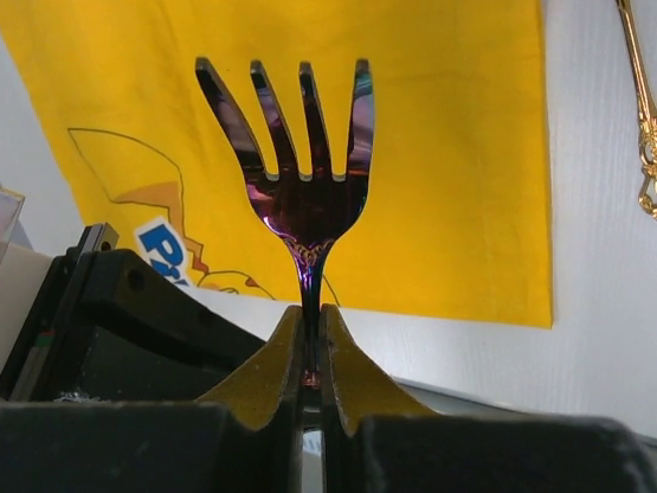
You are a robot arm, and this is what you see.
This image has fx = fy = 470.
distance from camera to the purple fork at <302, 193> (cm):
12.4
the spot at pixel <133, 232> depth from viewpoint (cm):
55.2
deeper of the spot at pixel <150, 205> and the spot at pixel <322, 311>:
spot at pixel <150, 205>
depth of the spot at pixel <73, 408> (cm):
3.3
